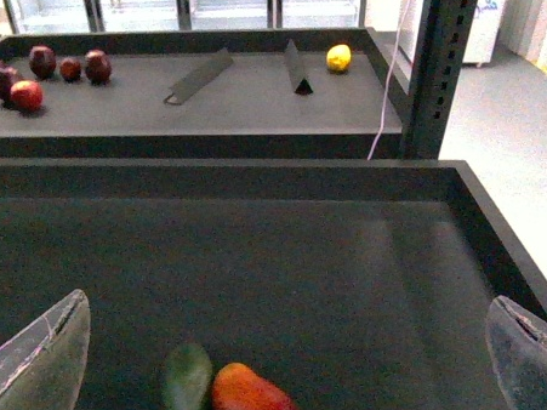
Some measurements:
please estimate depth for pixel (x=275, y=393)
~48 centimeters.
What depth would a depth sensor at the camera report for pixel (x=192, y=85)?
~131 centimeters.
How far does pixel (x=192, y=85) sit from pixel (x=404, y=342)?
~95 centimeters.
